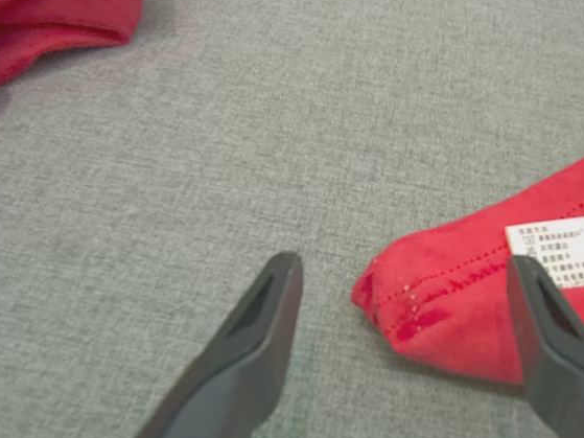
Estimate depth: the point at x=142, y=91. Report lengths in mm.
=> Maybe 181 mm.
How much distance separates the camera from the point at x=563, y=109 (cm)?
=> Roughly 16.8 cm from the viewpoint.
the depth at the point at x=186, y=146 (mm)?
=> That's 163 mm.
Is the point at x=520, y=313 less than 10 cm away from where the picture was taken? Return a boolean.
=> True
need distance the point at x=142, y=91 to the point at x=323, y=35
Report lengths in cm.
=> I'd say 6.9 cm.
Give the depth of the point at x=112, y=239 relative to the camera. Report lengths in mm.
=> I'd estimate 144 mm.
